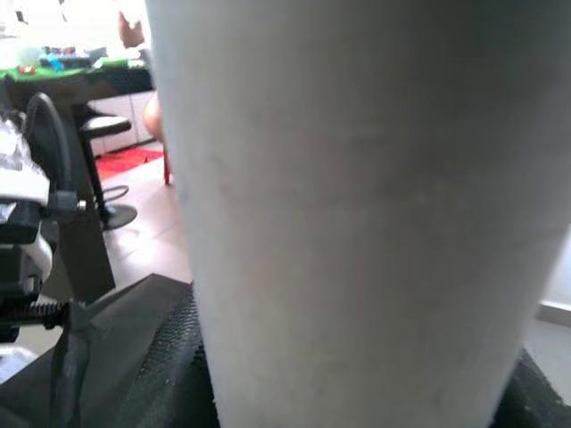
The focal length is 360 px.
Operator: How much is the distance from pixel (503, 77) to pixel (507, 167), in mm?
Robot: 11 mm
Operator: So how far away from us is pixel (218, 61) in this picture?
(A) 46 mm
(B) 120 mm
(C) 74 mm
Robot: (A)
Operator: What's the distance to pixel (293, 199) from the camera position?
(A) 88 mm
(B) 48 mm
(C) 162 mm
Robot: (B)
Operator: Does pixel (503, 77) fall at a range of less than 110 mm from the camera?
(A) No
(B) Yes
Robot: (B)
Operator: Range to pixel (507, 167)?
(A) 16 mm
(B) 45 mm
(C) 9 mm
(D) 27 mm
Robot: (B)
